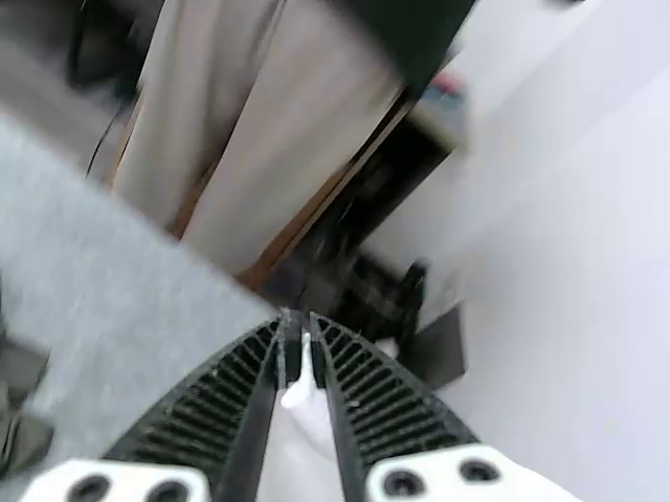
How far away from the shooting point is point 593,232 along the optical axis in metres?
0.877

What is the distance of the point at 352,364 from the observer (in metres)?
0.105

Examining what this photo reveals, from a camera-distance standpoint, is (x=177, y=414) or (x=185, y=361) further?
(x=185, y=361)

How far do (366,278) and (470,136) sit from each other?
0.487 meters

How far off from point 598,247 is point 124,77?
5.071ft

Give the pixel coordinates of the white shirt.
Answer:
[295, 392]

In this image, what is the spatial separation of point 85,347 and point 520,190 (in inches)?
36.98

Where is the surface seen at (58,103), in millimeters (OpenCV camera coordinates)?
(-824, -447, 1499)

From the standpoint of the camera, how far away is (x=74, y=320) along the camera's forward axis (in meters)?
0.476

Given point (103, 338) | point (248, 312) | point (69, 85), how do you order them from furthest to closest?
point (69, 85)
point (248, 312)
point (103, 338)

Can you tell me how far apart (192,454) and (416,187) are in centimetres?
111.5

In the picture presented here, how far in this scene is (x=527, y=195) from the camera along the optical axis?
3.479 feet

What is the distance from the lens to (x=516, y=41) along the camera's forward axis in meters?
0.990

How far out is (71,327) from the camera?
0.469 meters

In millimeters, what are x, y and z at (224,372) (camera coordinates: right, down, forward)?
(-21, 27, 101)

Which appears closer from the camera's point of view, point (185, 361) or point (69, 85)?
point (185, 361)

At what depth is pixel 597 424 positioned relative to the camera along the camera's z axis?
2.450ft

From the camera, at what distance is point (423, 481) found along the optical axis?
7.2cm
